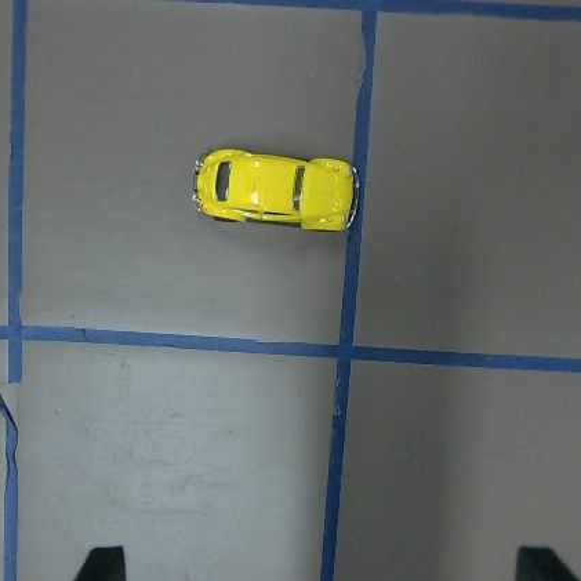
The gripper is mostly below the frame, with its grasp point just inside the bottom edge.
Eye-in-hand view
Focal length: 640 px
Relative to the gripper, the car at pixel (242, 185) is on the left.
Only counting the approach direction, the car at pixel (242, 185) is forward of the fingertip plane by 26.9 centimetres.
